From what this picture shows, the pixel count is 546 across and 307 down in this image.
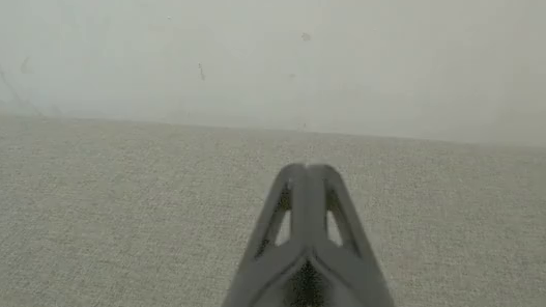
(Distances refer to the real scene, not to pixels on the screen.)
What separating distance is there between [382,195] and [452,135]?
0.26m

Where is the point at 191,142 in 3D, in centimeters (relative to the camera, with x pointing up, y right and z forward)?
(1.0, -6.8, 43.2)

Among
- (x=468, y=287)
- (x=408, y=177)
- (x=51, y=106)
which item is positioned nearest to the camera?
(x=468, y=287)

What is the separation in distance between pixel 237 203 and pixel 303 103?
267mm

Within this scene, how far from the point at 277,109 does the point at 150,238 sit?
0.31 m

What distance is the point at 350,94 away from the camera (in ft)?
1.88

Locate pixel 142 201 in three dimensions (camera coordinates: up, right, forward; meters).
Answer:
(-0.032, -0.087, 0.354)

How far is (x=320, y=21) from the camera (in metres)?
0.53

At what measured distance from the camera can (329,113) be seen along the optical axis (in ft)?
1.94

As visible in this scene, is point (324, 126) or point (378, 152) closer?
point (378, 152)

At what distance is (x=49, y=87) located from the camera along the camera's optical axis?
0.66m

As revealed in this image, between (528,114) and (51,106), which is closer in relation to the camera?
(528,114)

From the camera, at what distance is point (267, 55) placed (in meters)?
0.57

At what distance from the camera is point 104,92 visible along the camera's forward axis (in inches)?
25.42

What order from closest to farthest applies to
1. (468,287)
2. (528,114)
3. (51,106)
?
(468,287), (528,114), (51,106)

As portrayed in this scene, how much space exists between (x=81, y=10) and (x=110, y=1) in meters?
0.04

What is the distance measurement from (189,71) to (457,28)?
30.3 cm

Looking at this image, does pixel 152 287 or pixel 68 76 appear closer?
pixel 152 287

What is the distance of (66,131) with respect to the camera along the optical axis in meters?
0.46

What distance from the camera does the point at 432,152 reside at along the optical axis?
1.338 feet

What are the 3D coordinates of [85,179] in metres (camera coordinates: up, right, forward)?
(-0.018, -0.134, 0.382)

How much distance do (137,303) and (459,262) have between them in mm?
177

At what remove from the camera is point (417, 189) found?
35.9 centimetres
